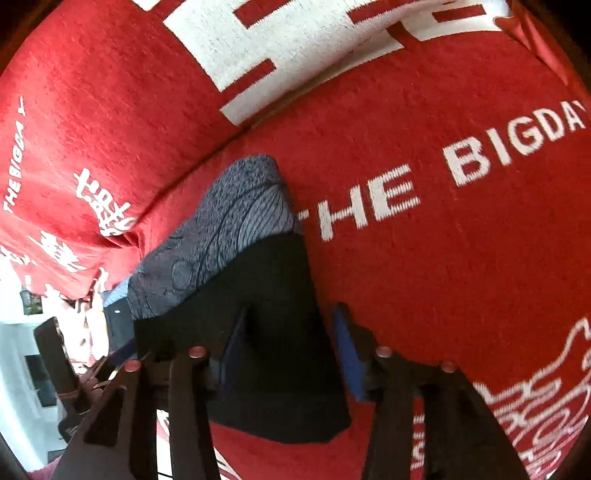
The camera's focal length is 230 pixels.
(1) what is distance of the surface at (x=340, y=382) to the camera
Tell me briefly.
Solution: From where the picture was taken, the surface at (x=340, y=382) is about 11.1 cm away.
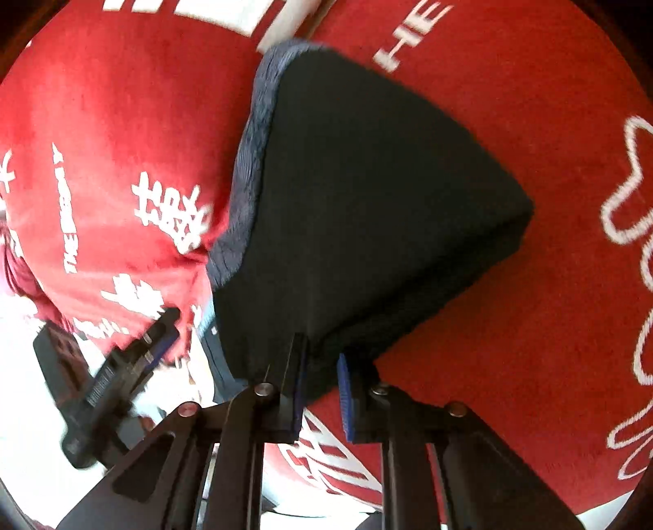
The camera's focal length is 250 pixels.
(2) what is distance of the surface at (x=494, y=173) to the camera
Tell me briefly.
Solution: From where the picture was taken, the surface at (x=494, y=173) is about 8.3 cm away.
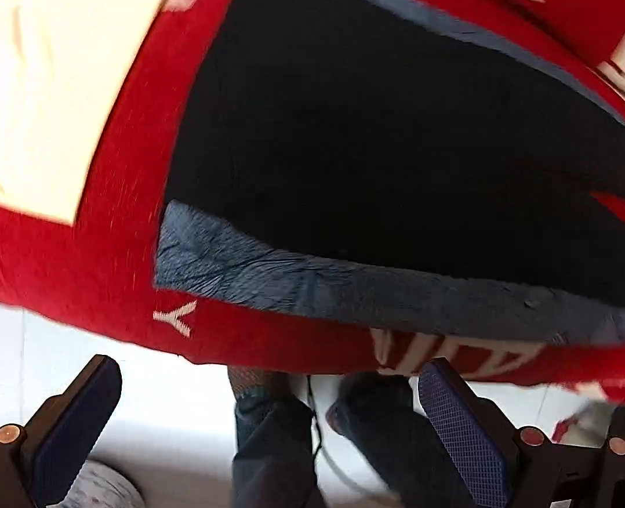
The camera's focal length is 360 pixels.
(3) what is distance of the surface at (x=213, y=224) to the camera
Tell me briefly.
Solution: From where the picture was taken, the surface at (x=213, y=224) is about 22.3 cm away.
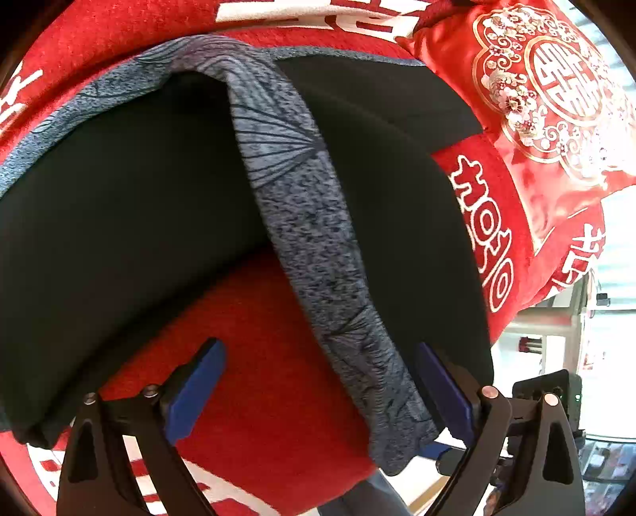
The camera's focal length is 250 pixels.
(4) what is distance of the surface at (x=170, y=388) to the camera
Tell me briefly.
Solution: From where the picture was taken, the surface at (x=170, y=388) is about 6.7 cm away.
